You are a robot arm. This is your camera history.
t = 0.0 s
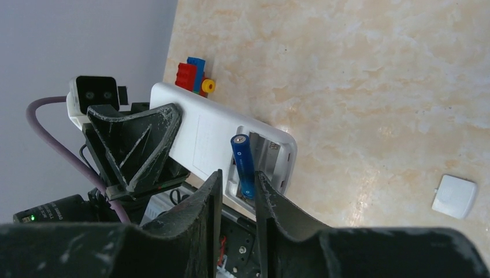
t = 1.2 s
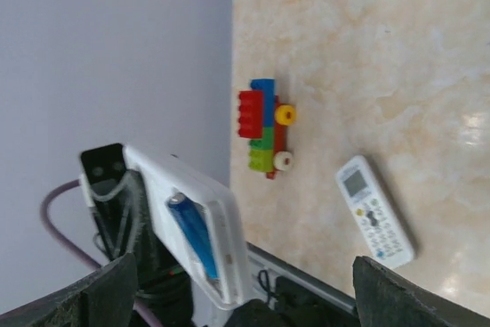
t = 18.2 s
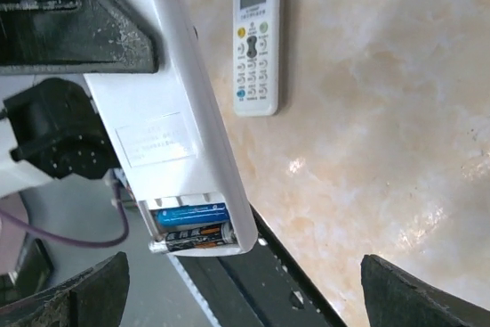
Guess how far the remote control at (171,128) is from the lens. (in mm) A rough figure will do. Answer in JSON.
{"result_mm": 153}
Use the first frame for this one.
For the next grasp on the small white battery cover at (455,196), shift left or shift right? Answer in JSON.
{"result": "right"}
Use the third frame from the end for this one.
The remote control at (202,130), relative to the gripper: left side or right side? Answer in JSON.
{"result": "left"}
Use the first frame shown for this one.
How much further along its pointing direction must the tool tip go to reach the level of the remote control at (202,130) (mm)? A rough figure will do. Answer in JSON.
{"result_mm": 32}
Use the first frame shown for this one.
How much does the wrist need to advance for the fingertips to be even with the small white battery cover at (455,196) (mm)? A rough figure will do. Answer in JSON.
{"result_mm": 66}
